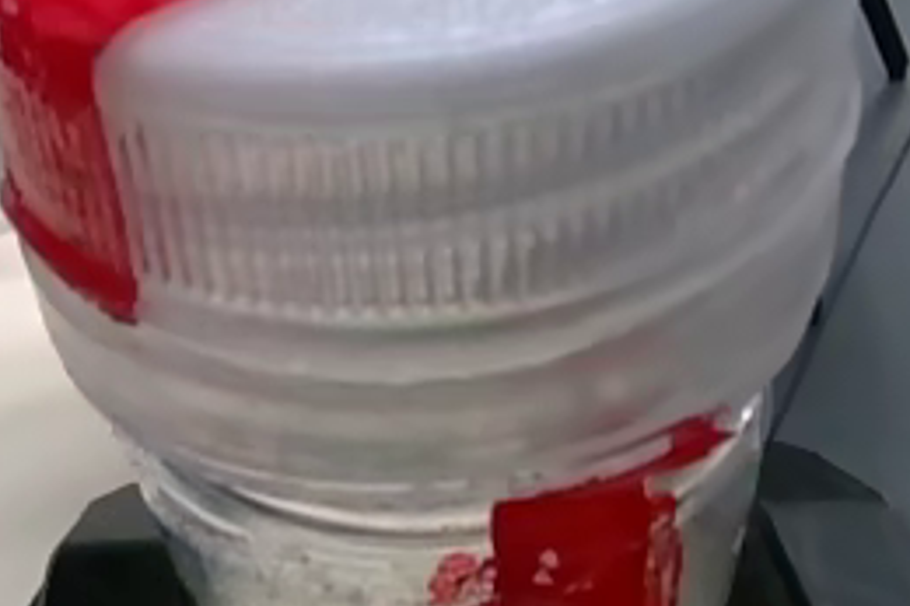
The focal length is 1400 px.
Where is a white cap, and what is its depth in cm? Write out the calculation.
Position in the image: (362, 288)
Endpoints: (110, 152), (853, 36)
Size in the image = sqrt((853 - 110)^2 + (152 - 36)^2) = 752 px
Physical size: about 3.0 cm
Distance from the camera = focal length * physical size / size in the image = 1400 * 3.0 / 752 = 5.6 cm
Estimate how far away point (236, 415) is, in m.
0.056
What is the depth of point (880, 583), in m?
0.065
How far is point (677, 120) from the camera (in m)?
0.052
